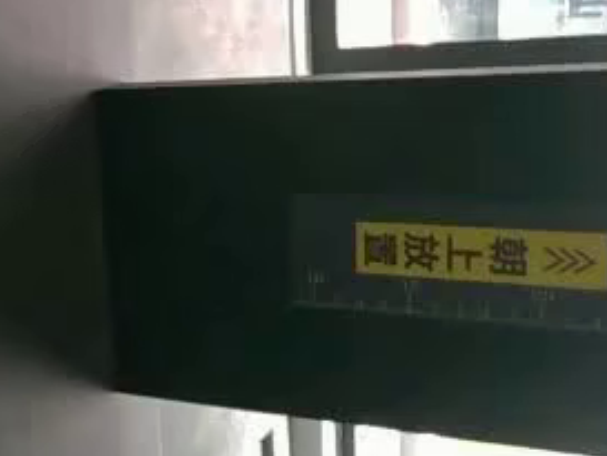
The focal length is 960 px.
Along the viewing direction, how far away is the surface at column 292, row 294 in cm?
41.4
the depth at the surface at column 488, row 408 in cm?
40.0
How far does the surface at column 241, row 279 lie from the point of view of this shot in cm?
42.0
In the actual world, the surface at column 241, row 279 is how far from the surface at column 581, row 321 in cm?
13.3
What's the distance between the surface at column 419, row 276 and the surface at column 488, row 408 in cm?
5.7
How far is the surface at column 581, row 321 from where the picture was taken in cm?
38.3
Depth estimate for the surface at column 343, row 405, please. Answer in cm.
41.8
What's the length of the vector from the surface at column 292, row 294 to the surface at column 476, row 207 in cm?
8.3
